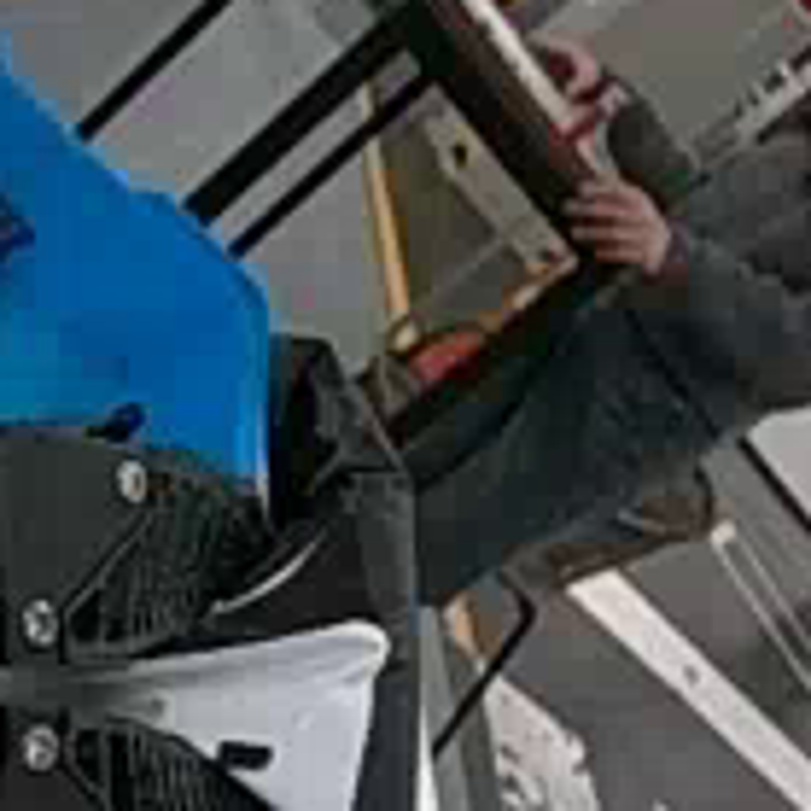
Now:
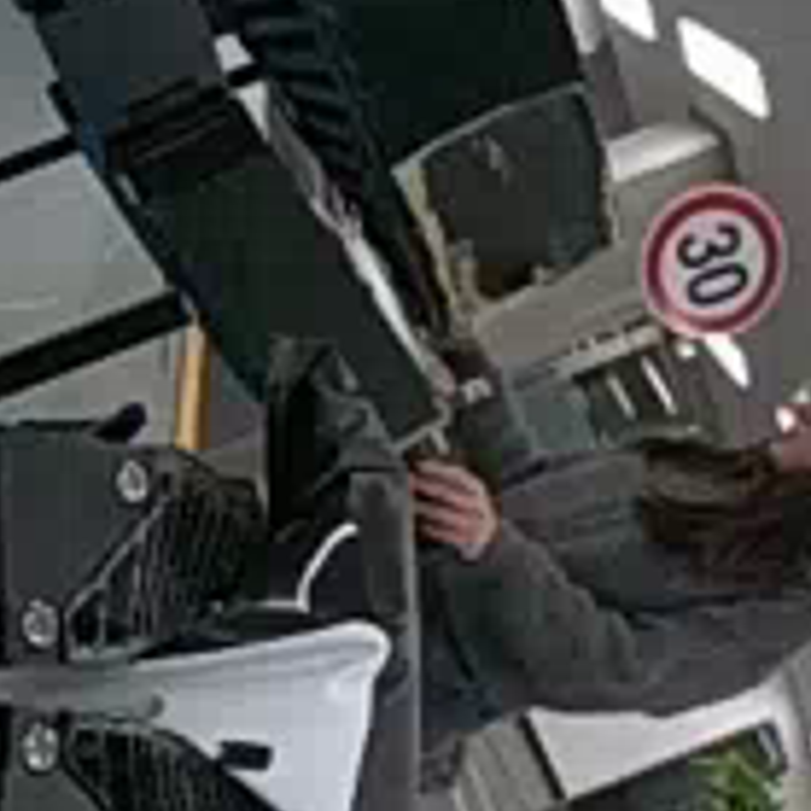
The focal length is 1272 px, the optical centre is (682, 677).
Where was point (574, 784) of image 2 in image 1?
out of view
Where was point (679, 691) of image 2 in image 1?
out of view
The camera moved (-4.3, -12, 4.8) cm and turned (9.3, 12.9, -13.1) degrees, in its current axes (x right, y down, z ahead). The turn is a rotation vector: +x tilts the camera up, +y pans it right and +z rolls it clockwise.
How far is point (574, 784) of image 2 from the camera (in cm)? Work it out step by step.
In image 1: out of view, so can't triangulate
Estimated depth ≈ 801.4 cm
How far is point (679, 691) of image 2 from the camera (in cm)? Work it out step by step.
In image 1: out of view, so can't triangulate
Estimated depth ≈ 152.1 cm
